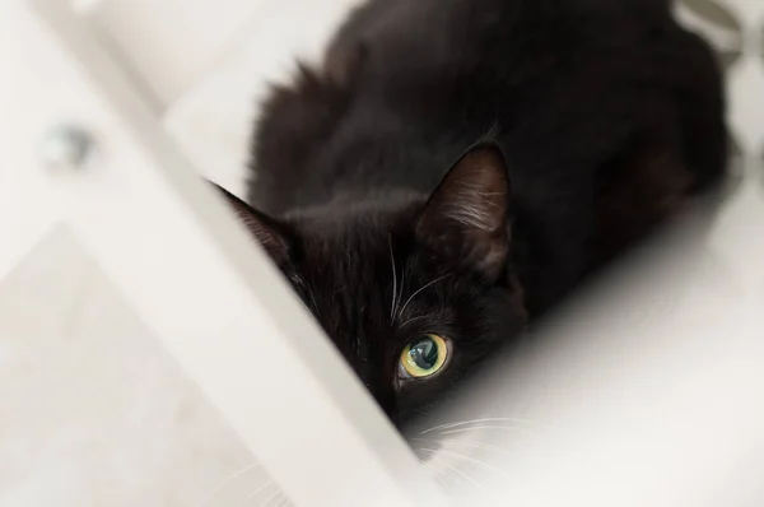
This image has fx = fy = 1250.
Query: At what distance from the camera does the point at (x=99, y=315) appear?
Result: approx. 42.8 cm
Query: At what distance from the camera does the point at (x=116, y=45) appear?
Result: approx. 31.0 cm
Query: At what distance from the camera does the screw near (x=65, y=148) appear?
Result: approx. 29.6 cm
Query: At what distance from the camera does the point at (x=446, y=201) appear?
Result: approx. 41.4 cm
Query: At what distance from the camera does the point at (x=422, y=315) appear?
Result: approx. 42.7 cm
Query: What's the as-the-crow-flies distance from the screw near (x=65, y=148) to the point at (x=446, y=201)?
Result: approx. 15.2 cm
